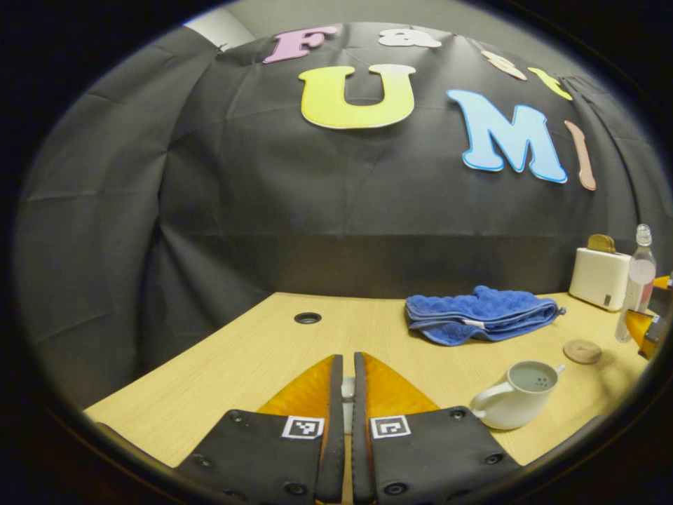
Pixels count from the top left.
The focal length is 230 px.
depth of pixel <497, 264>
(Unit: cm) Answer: about 48.7 centimeters
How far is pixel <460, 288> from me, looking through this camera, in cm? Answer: about 52.2 centimeters
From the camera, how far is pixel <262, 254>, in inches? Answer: about 23.8 inches
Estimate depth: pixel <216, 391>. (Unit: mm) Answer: about 194 millimeters
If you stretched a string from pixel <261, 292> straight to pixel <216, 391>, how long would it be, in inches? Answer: about 18.0 inches
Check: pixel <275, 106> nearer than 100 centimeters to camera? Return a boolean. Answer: true
